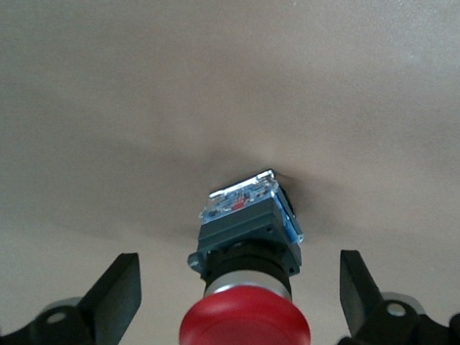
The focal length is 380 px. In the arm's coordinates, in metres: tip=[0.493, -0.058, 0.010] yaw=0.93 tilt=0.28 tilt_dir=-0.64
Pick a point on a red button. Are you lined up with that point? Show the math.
Red button: pixel (245, 327)
Going straight down, the gripper lands at: (243, 229)
Gap right in the image ≈ 0.006 m
Gap up in the image ≈ 0.026 m (measured in the arm's xy plane; from this camera angle, the point appears below the landing spot)
Image right, in the arm's axes = (cos(yaw), sin(yaw)) = (cos(0.93), sin(0.93)) = (0.598, 0.802)
Image up, in the arm's axes = (-sin(yaw), cos(yaw)) = (-0.802, 0.598)
Move = gap right × image right + gap up × image up = 0.006 × (0.598, 0.802) + 0.026 × (-0.802, 0.598) = (-0.017, 0.020) m
Target = tip + move = (0.493, -0.058) + (-0.017, 0.020) = (0.476, -0.038) m
Distance to move = √((-0.017)² + 0.020²) = 0.026 m
Lined up (within 0.02 m)? 0.026 ≥ 0.02, so no
